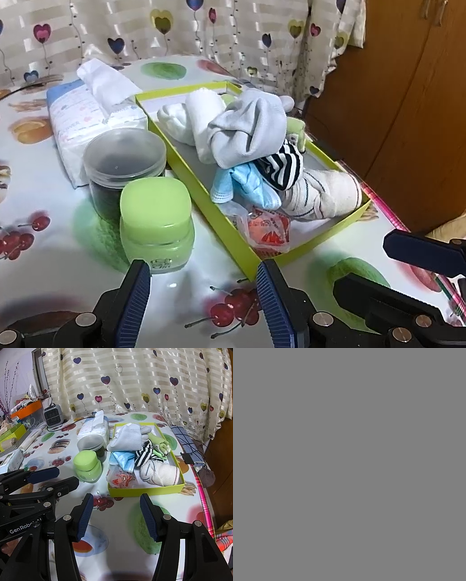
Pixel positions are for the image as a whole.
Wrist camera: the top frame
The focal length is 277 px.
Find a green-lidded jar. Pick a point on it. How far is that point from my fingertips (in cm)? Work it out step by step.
Where the fingertips would meet: pixel (201, 267), depth: about 13.1 cm
Green-lidded jar: pixel (157, 224), depth: about 16.8 cm
Ahead = object depth - fingertip depth = 16.8 - 13.1 = 3.7 cm
Right of the fingertips: about -2.7 cm
Down from the fingertips: about -1.7 cm
Distance = sqrt(ahead^2 + right^2 + down^2) = sqrt(3.7^2 + (-2.7)^2 + (-1.7)^2) = 4.9 cm
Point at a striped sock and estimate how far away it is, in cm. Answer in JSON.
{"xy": [281, 166], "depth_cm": 22.9}
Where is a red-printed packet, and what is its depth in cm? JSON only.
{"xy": [264, 229], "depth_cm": 20.2}
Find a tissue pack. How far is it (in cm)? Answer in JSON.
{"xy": [95, 114], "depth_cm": 23.5}
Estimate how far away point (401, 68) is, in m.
0.666
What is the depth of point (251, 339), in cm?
17.7
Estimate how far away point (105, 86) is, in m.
0.254
